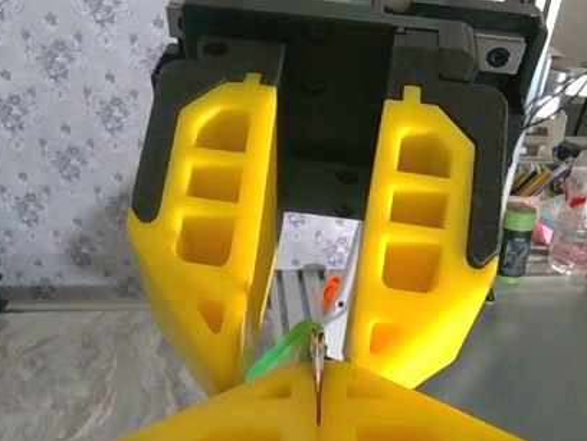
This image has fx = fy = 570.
### Please estimate how far point (416, 401) lies from point (440, 244).
[1] 1.5 inches
[2] 0.9 inches
1

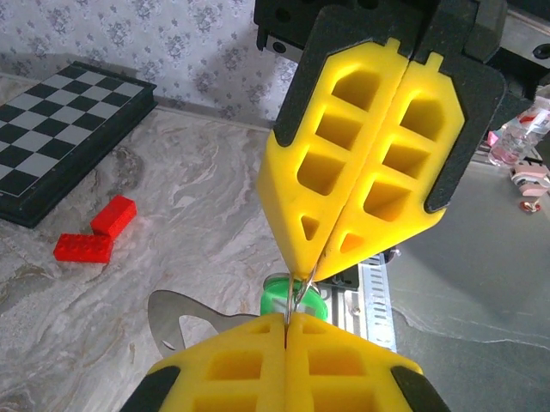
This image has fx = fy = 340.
### Please estimate how far point (502, 196) lies from point (411, 145).
[1] 10.6 inches
[2] 6.3 inches
[3] 30.0 inches
[4] 17.9 inches
3

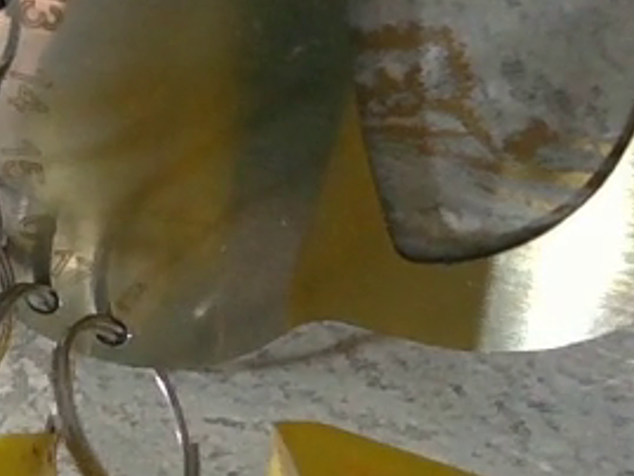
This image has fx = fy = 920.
### Please estimate how far point (15, 326) lies from point (522, 192).
[1] 2.3 inches
[2] 0.5 inches
[3] 1.1 inches
1

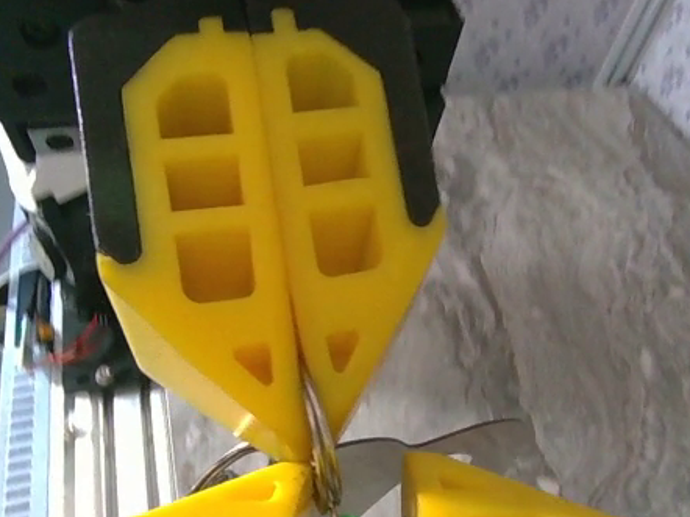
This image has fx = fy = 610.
### Please estimate how far point (111, 178) lies from point (391, 82).
[1] 0.8 inches
[2] 1.7 inches
2

